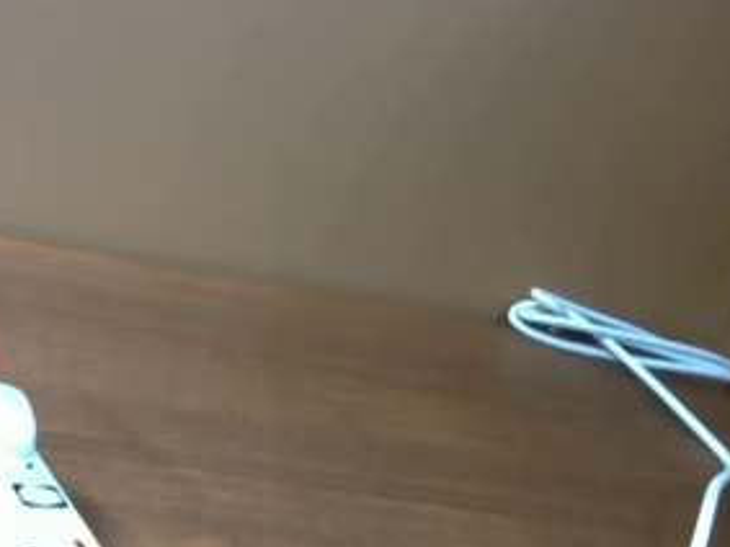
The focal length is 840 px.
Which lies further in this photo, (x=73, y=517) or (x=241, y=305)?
(x=241, y=305)

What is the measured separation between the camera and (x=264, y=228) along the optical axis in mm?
644

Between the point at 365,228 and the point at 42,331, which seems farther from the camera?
the point at 365,228

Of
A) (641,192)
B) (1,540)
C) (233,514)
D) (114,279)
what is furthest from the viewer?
(641,192)

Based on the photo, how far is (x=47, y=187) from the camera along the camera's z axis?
59.9 centimetres

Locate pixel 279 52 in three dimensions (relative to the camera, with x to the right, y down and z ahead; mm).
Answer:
(-59, -153, 593)

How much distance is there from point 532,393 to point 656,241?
0.21 m

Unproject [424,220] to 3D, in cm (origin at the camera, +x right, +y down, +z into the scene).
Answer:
(4.7, -4.1, 66.7)

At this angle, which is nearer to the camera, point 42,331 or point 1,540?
point 1,540

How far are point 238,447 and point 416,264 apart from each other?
0.28 meters

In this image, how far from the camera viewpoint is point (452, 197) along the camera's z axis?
663 mm

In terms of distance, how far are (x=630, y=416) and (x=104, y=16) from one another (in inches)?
18.07

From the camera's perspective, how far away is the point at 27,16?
1.810 feet

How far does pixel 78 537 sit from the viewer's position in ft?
1.06

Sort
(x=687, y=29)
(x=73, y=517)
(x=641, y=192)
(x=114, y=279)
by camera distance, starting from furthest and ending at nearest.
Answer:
(x=641, y=192)
(x=687, y=29)
(x=114, y=279)
(x=73, y=517)

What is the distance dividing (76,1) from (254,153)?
0.503ft

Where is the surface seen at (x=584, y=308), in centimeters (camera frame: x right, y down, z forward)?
(19.2, 3.1, 72.9)

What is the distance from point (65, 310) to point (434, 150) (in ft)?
0.96

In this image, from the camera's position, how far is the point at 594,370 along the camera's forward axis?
0.66 metres

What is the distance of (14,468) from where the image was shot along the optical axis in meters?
0.33

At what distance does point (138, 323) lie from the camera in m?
0.53

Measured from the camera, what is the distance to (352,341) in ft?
1.95

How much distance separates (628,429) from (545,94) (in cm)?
25.9
